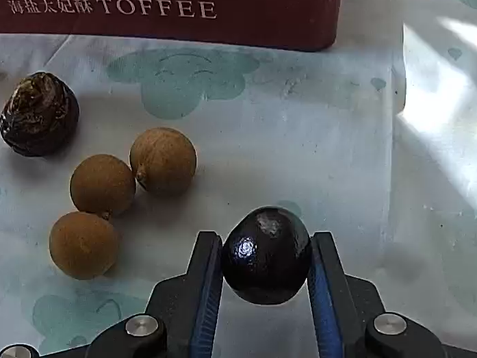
Q: How wide do my fingers need to spread to hold the small glossy dark fruit at x=267, y=255?
A) 0.043 m B) 0.027 m C) 0.112 m D) 0.070 m
A: B
